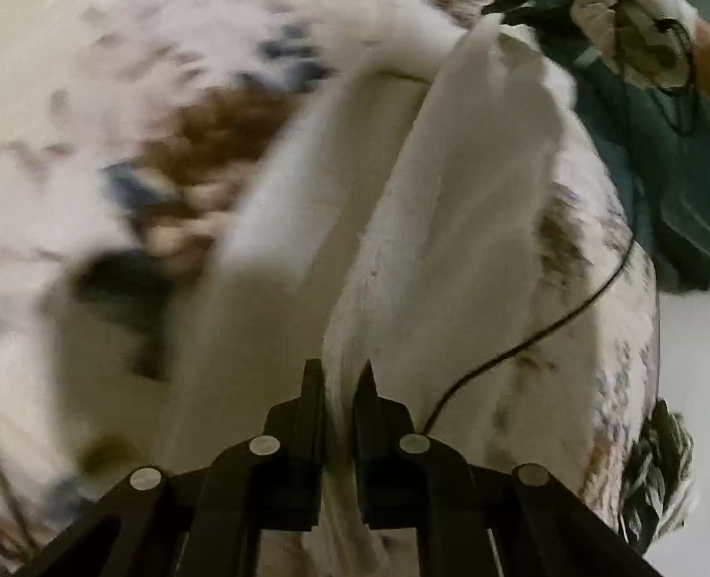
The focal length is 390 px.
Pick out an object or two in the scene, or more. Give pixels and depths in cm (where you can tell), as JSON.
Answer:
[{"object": "floral bedspread", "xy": [111, 32], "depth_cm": 14.6}, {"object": "white garment", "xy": [469, 195]}, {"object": "thin black cable", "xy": [553, 329]}, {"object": "teal cloth", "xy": [669, 170]}]

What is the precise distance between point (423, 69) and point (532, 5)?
15.0 cm

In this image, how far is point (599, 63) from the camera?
519mm

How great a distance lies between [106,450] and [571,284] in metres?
0.468

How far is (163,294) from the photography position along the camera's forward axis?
6.10 inches

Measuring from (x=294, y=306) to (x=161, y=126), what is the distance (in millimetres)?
115

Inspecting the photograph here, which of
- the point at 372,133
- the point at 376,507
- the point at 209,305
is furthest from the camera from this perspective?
the point at 372,133

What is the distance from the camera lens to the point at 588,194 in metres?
0.528

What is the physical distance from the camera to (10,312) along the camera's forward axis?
107 millimetres

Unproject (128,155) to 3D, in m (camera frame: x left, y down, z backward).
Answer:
(0.107, -0.062, -0.152)

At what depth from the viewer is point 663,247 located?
0.725 m

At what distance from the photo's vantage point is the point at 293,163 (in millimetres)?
205

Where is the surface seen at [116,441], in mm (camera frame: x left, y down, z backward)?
(97, 65, -128)

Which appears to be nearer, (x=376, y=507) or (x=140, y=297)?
(x=376, y=507)

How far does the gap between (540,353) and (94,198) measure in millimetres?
370

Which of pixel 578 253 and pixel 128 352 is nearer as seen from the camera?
pixel 128 352

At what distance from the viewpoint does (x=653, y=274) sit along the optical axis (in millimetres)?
782

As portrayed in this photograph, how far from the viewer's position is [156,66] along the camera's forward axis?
166mm
